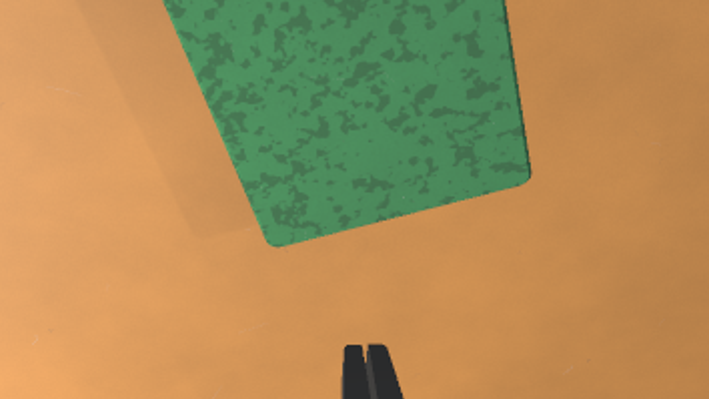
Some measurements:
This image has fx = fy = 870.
I wonder if the point at x=105, y=355 is further away from the camera than the sponge at x=337, y=27. yes
Could you estimate how much farther the point at x=707, y=39 is from the camera than the point at x=503, y=5 (centimeters)? Just the number. 4.9
Which is nearer to the camera, would you say: the point at x=129, y=367 or the point at x=663, y=13? point at x=663, y=13
